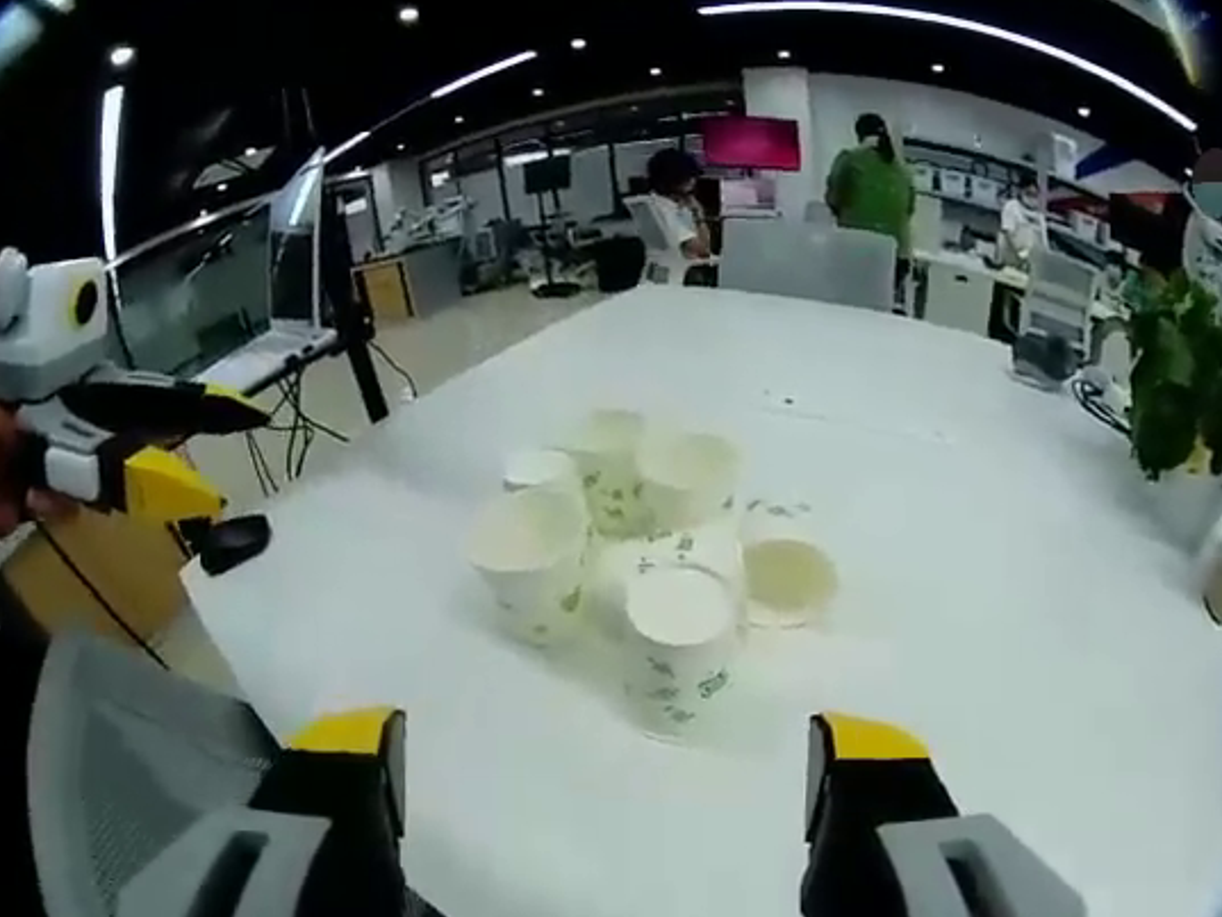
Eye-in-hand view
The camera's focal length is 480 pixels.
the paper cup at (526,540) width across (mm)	63
